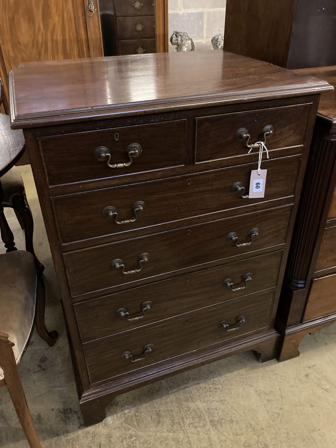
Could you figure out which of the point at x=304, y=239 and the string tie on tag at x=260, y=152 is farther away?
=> the point at x=304, y=239
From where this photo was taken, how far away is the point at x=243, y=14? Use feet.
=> approx. 5.5 ft
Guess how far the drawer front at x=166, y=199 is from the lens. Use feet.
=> approx. 4.4 ft
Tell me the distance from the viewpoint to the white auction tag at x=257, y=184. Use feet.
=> approx. 4.6 ft
